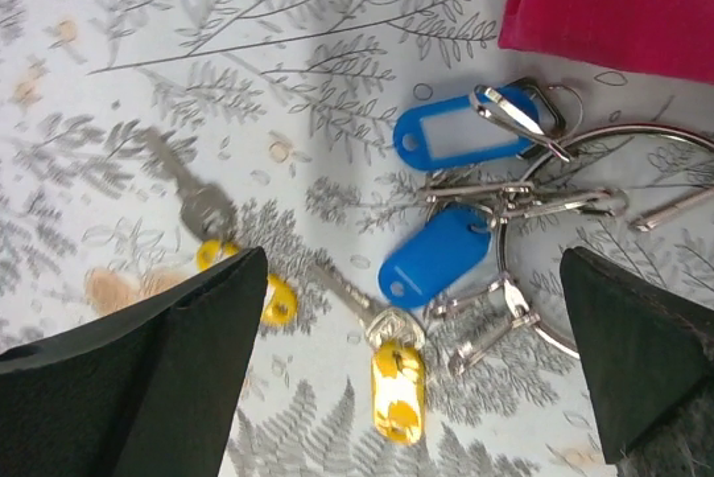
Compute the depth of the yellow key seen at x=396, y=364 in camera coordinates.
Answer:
20.3 cm
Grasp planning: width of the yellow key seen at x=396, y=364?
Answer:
2.2 cm
